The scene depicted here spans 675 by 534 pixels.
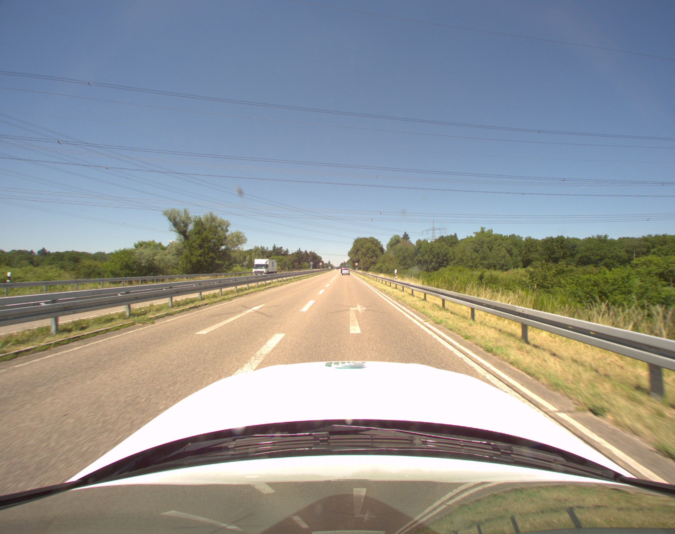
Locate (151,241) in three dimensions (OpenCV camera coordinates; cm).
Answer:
(-4662, -581, 6163)

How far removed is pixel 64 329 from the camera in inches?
245

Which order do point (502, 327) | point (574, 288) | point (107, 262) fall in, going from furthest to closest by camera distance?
point (107, 262) > point (574, 288) > point (502, 327)

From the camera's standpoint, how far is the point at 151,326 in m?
7.03

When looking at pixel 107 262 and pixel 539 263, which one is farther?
pixel 107 262

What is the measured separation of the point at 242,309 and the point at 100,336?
162 inches

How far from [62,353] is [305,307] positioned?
652 cm

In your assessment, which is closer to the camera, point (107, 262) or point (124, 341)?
point (124, 341)

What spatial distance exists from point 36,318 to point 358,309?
8.15 meters

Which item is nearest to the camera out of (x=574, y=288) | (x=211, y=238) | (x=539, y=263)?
(x=574, y=288)

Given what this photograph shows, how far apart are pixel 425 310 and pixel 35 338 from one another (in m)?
10.0

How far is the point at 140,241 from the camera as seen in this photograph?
59592 mm

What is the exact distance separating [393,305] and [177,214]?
196ft

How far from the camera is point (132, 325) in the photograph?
6.98 meters

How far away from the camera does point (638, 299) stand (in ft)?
35.0

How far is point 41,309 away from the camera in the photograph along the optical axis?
547 cm

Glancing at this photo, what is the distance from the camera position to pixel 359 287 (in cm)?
1947

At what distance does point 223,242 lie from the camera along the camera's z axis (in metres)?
57.7

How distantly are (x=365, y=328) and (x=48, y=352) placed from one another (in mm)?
6482

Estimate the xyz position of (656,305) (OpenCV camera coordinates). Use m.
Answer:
(12.34, 1.55, 9.91)

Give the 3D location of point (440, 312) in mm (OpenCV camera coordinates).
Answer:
(3139, 1479, 8056)

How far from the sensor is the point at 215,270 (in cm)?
5347

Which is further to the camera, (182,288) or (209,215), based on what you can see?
(209,215)
